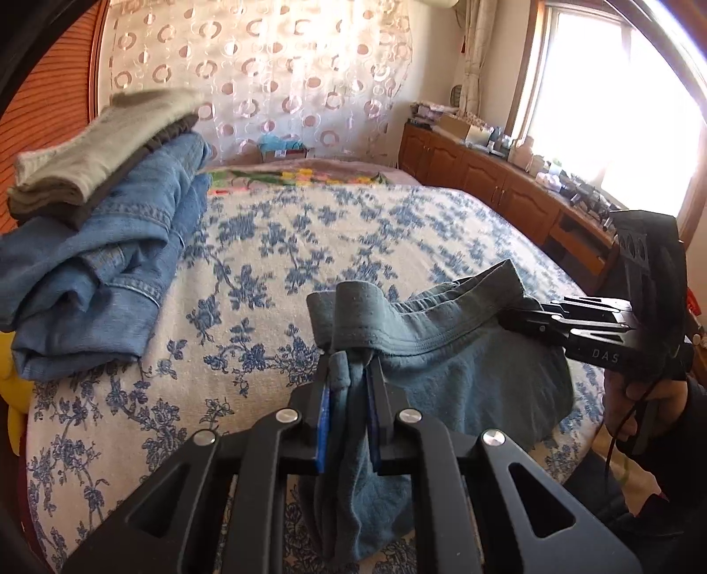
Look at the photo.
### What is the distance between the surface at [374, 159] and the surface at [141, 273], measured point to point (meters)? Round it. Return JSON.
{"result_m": 2.22}

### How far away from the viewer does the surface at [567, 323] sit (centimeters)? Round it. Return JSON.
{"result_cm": 15}

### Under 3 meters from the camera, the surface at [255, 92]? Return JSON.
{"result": true}

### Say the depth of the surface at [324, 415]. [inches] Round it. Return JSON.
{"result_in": 3}

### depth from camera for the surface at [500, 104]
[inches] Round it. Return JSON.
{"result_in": 57}

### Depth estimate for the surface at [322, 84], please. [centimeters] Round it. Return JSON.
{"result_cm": 151}

